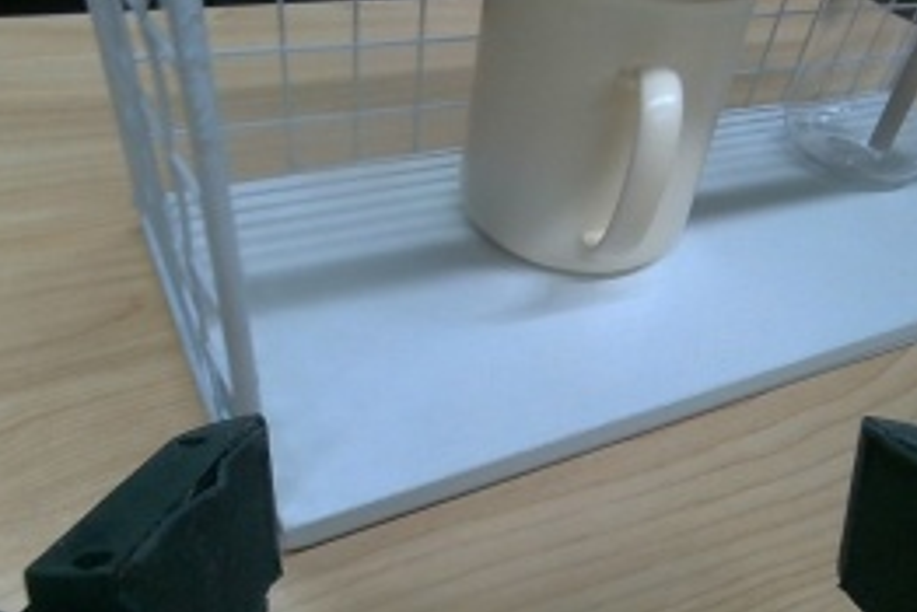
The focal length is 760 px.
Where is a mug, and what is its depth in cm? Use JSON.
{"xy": [603, 68], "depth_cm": 20.9}
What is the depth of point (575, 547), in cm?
21.0
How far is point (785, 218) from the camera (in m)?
0.31
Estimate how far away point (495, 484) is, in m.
0.22
